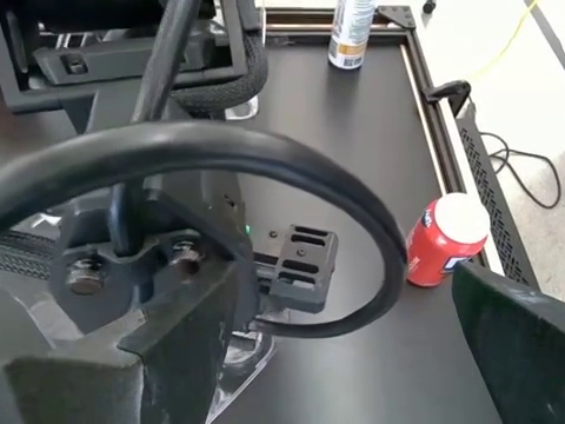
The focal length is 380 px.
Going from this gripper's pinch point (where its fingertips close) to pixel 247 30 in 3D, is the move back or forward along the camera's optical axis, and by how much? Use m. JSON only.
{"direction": "forward", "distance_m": 0.036}

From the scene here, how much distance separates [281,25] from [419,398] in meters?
0.602

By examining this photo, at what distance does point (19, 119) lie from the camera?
57.0 centimetres

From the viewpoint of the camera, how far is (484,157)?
0.884 metres

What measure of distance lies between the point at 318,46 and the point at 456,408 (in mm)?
569

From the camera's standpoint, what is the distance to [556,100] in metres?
1.755

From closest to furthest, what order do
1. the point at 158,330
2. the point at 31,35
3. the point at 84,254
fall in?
the point at 158,330
the point at 84,254
the point at 31,35

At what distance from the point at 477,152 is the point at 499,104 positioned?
1.080 m

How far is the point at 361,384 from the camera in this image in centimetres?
40.1

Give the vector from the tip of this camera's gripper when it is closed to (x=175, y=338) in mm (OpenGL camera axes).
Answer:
(-37, -4, 38)

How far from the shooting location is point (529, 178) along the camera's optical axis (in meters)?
1.530

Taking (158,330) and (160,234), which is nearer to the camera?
(158,330)

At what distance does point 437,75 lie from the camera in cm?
59.9

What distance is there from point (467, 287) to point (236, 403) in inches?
14.25

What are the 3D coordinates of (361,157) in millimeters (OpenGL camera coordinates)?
(115, 79, -540)

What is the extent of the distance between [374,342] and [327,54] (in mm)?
467

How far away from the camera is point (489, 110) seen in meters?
1.711

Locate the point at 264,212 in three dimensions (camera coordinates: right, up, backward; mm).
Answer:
(-23, -1, -497)

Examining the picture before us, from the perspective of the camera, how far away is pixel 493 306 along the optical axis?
82 millimetres

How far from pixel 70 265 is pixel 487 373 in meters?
0.114

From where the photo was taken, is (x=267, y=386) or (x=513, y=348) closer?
(x=513, y=348)

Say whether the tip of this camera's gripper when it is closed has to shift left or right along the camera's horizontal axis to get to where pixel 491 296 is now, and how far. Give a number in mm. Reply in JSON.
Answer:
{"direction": "right", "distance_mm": 29}

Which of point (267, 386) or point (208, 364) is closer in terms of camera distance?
point (208, 364)

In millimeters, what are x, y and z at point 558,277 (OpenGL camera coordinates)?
(1015, -240, -1321)

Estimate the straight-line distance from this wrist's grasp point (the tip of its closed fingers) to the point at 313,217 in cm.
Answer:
38.6

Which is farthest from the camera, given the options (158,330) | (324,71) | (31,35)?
(324,71)

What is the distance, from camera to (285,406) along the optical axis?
0.391 meters
